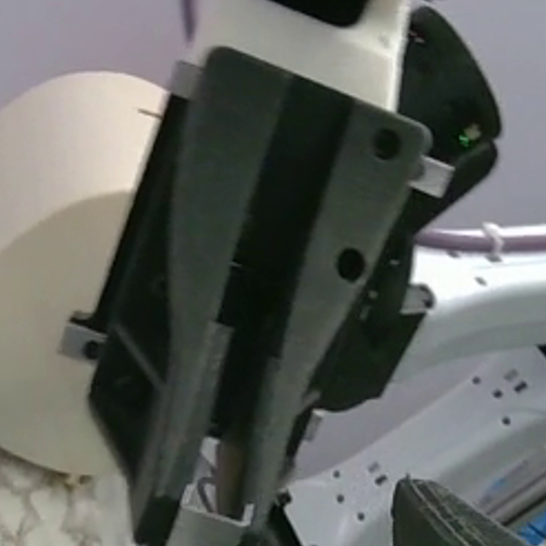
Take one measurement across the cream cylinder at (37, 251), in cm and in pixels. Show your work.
True size ≈ 26.4 cm
Opposite edges: (10, 451), (61, 78)
Size in the image = √((61 - 10)² + (451 - 78)²) = 376 px
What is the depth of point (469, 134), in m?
0.304
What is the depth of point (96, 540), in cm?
66.7
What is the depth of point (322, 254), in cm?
21.1
